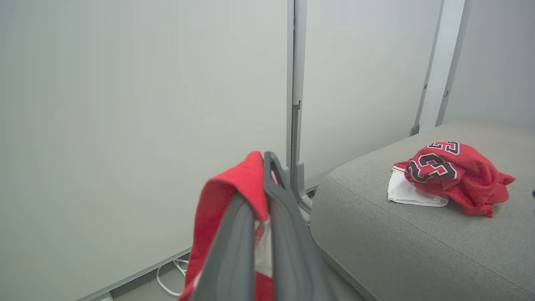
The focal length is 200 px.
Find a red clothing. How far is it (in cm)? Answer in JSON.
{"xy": [448, 170], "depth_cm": 37.3}
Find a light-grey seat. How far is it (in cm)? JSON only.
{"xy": [413, 253], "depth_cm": 38.2}
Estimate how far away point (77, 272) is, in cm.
50.5
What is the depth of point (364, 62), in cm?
90.2
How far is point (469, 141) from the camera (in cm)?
69.1
